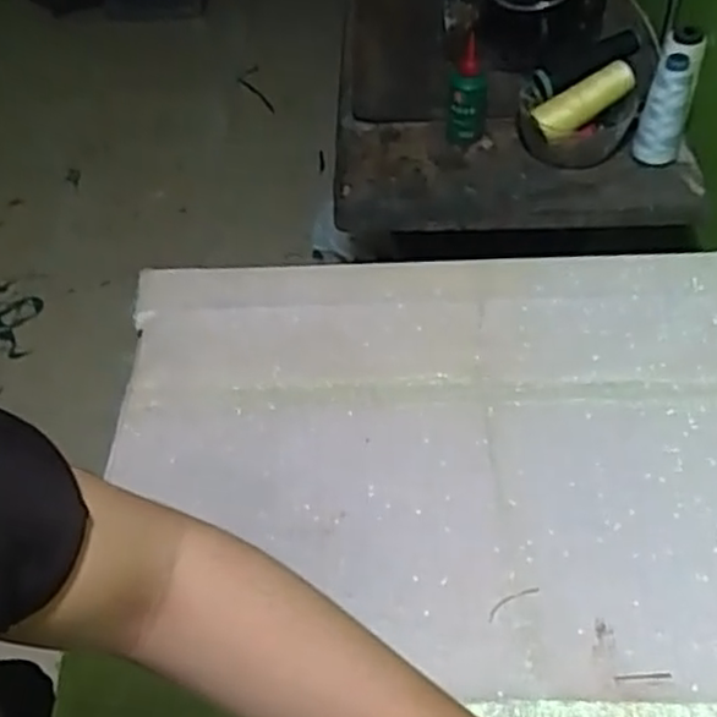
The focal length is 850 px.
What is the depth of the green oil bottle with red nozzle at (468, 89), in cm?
93.5
